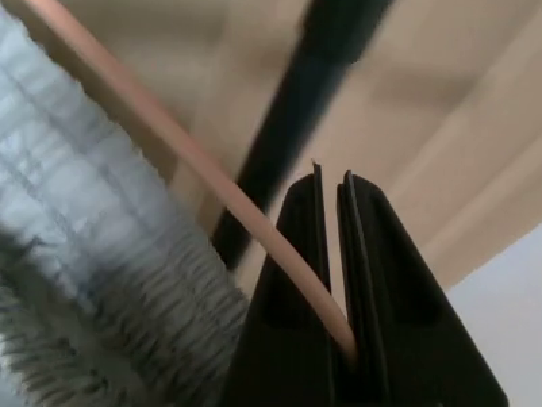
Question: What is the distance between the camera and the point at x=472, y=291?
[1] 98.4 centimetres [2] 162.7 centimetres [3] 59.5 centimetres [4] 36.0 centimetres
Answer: 1

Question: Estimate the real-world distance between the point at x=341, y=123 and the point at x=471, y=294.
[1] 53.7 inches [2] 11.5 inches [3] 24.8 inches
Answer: 3

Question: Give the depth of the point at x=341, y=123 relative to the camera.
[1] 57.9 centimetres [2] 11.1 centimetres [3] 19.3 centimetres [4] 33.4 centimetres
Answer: 1

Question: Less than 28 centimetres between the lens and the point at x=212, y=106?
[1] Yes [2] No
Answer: 2

